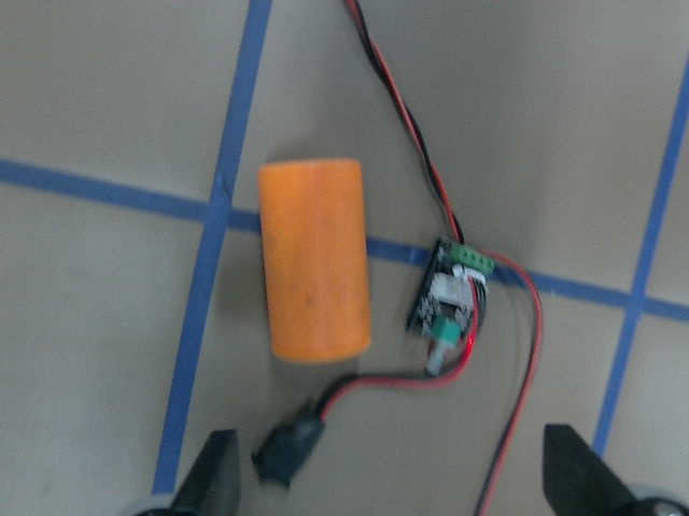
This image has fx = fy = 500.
Of the spot at pixel (628, 144) and the plain orange cylinder @ (314, 259), which one is farther from the camera?
the spot at pixel (628, 144)

Check which of the spot at pixel (532, 410) and the spot at pixel (46, 444) is farther from the camera.
the spot at pixel (532, 410)

Using depth, how far is the spot at pixel (628, 144) from the plain orange cylinder @ (314, 259)? A rough figure will do.
about 19 cm

How far into the scene is the spot at pixel (598, 284), counting from the camera? A rough figure will do.
about 29 cm

Estimate how far the spot at pixel (532, 410) lies from the spot at pixel (46, 444) in the physical scene. A rough figure will do.
about 25 cm

Distance of the spot at pixel (530, 118) from the lens? A rough figure will do.
about 26 cm

What's the as-the-crow-flies distance from the spot at pixel (526, 104) to the spot at pixel (562, 34)? A rough figure will do.
about 4 cm

Give me the range from the camera to the spot at pixel (562, 34). A rough figure will do.
about 26 cm

